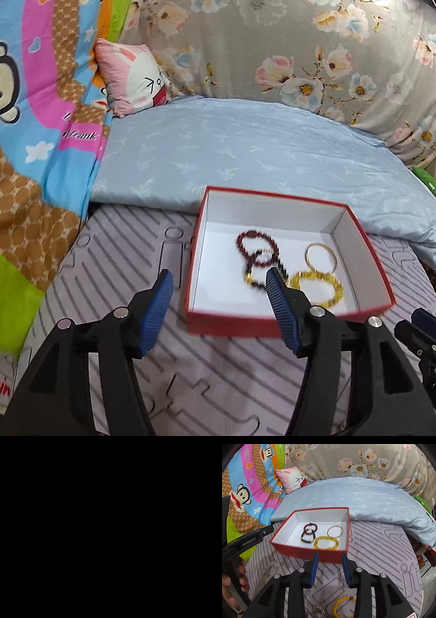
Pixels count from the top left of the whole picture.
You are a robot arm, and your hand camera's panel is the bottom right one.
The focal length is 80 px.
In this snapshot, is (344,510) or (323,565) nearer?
(323,565)

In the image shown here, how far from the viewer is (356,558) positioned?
207 mm

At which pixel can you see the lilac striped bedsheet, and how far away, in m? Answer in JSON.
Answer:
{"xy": [376, 551], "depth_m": 0.210}

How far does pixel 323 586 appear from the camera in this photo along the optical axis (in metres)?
0.17

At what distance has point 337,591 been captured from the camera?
0.503 ft

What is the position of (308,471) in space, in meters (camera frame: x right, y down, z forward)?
(-0.266, -0.796, 0.819)

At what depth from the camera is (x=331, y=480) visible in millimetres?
824

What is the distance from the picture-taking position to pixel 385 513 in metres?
0.28

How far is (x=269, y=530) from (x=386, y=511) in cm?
42.8

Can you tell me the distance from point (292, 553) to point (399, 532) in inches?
15.35

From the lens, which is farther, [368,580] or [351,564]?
[351,564]

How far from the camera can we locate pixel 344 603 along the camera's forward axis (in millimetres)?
131

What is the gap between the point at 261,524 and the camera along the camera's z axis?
14.78 inches

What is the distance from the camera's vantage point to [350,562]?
0.09 m

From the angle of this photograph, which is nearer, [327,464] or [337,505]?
[337,505]

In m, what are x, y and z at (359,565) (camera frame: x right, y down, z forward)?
(0.077, 0.079, 0.191)

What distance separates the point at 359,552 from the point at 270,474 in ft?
3.07

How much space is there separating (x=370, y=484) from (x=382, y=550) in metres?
0.73
